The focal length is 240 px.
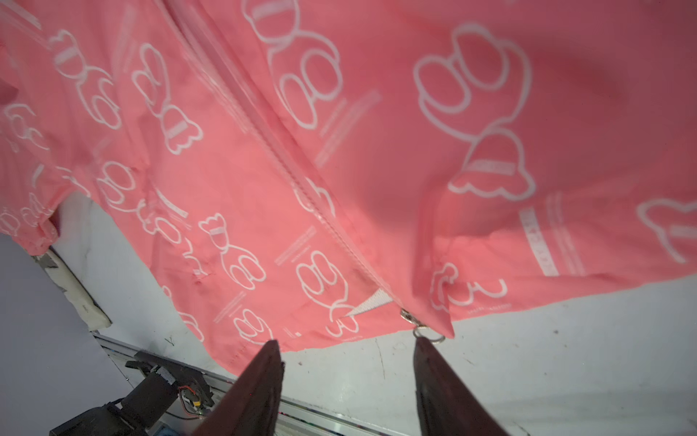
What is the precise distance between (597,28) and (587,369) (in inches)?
6.20

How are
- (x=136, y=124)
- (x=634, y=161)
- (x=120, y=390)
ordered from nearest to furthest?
(x=634, y=161)
(x=136, y=124)
(x=120, y=390)

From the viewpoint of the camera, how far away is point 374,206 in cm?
12.3

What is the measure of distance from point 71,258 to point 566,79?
0.64 m

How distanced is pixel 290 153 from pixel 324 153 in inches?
0.77

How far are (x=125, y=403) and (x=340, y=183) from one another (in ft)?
1.69

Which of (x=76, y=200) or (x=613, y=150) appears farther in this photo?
(x=76, y=200)

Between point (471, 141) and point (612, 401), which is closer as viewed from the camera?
point (471, 141)

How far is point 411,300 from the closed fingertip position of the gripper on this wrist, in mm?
48

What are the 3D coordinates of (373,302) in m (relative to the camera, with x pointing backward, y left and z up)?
(-0.166, -0.019, -0.054)

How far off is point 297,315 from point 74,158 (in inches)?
9.43

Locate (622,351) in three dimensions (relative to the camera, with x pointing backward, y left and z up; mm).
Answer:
(-126, -143, -65)

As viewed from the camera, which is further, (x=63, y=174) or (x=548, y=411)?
(x=63, y=174)

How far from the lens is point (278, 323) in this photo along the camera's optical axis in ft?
0.64

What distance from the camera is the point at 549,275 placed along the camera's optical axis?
0.12 metres

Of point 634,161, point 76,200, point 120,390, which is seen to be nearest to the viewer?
point 634,161

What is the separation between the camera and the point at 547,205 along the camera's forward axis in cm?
11.0

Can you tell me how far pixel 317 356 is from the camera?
23.2 cm

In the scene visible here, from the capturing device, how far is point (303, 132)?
0.12m

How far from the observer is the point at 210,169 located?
16.2 cm

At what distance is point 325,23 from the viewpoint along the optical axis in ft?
0.34

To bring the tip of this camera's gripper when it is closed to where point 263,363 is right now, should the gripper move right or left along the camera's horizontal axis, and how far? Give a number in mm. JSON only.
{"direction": "left", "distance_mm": 27}

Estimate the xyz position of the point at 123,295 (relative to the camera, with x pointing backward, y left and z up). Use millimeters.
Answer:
(-379, 343, -115)

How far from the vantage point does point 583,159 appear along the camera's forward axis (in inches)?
3.86

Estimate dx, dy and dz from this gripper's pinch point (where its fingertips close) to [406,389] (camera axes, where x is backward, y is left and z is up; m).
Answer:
(-0.107, -0.051, -0.083)

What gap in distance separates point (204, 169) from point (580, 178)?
20.2cm

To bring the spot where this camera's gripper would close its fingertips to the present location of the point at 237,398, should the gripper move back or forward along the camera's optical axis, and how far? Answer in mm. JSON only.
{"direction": "back", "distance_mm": 28}
